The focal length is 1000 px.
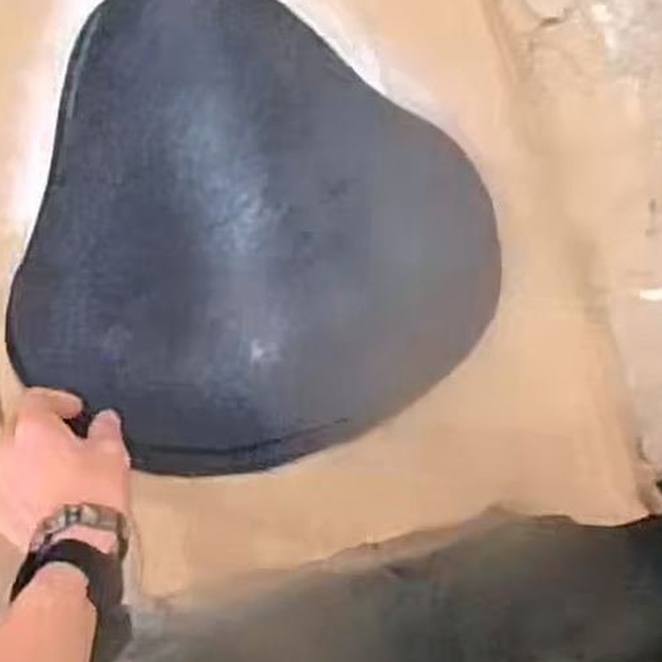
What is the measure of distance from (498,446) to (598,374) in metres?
0.088

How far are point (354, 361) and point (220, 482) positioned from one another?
0.425 ft

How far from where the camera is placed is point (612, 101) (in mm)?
778

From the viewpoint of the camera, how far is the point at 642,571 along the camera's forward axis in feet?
4.561

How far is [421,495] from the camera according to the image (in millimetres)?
715

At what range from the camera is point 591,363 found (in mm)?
722

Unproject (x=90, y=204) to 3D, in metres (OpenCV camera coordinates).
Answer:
(-0.177, -0.092, 0.734)

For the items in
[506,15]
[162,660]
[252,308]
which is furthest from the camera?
[162,660]

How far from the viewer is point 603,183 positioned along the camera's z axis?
759 millimetres

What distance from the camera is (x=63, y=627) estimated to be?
1.592ft

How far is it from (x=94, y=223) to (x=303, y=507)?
258 mm

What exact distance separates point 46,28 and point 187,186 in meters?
0.164

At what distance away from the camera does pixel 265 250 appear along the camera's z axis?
720 mm

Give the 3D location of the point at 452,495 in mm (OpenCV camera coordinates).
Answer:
(87, 119, 715)

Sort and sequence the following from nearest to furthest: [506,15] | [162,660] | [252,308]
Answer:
[252,308] → [506,15] → [162,660]

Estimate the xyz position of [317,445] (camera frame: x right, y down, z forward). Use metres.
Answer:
(-0.010, 0.083, 0.711)

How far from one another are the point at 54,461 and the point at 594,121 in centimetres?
46.8

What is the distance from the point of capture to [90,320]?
2.338ft

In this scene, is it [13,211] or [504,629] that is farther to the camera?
[504,629]

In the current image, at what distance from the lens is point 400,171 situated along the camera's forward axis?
720 millimetres

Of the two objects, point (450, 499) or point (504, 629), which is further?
point (504, 629)

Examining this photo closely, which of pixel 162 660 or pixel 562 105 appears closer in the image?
pixel 562 105

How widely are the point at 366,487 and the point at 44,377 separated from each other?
244 millimetres
